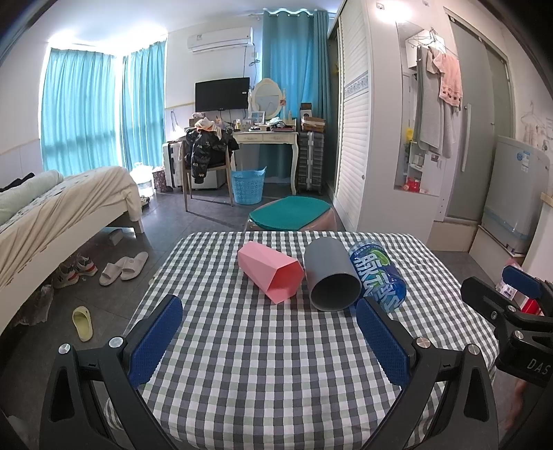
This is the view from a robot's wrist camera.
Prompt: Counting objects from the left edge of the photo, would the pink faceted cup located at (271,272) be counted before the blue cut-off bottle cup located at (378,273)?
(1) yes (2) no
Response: 1

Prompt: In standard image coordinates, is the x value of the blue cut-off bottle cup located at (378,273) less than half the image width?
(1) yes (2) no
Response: 2

